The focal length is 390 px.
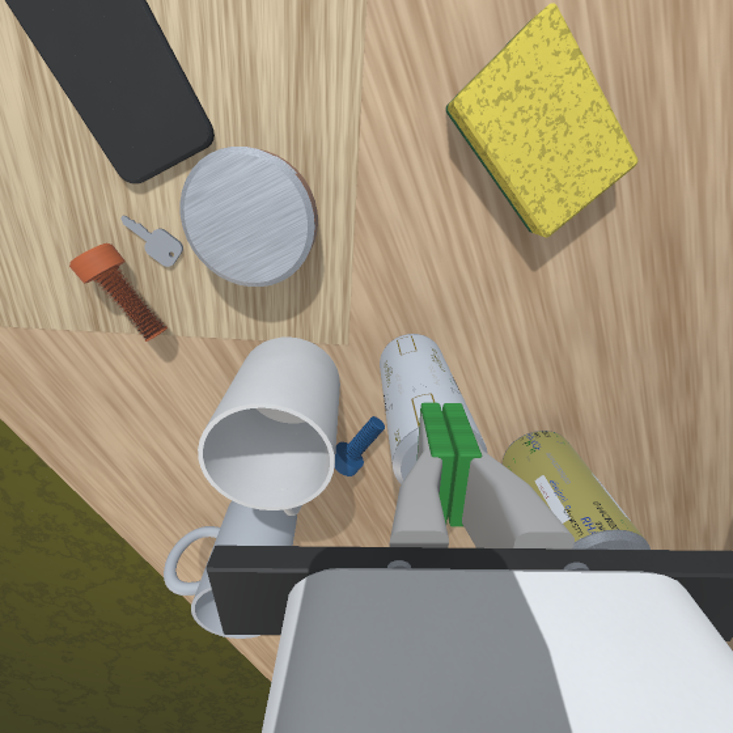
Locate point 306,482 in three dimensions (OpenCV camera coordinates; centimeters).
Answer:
(-4.2, 8.2, 27.9)

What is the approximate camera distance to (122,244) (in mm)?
286

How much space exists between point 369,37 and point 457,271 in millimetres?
157

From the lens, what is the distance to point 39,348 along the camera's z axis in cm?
32.1

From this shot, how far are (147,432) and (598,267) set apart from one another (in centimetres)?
40.8

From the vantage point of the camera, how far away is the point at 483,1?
231mm

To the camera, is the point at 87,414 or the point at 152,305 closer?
the point at 152,305

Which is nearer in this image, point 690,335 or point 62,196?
point 62,196

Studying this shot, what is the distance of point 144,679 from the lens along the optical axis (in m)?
1.622

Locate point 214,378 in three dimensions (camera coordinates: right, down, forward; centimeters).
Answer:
(-13.1, 1.1, 33.7)

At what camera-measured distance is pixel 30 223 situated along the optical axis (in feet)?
0.912

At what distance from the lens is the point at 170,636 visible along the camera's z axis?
149.5cm

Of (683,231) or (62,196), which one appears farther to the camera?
(683,231)

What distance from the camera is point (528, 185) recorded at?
0.251m

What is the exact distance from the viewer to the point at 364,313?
1.033ft

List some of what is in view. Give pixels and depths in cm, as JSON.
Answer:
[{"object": "key", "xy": [156, 242], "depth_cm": 28.3}, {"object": "mug", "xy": [271, 439], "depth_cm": 32.9}, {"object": "can", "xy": [249, 216], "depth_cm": 24.7}, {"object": "bolt", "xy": [352, 452], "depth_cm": 35.0}, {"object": "sponge", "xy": [543, 126], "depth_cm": 23.6}]

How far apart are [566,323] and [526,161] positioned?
0.138m

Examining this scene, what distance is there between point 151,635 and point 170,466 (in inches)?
61.96
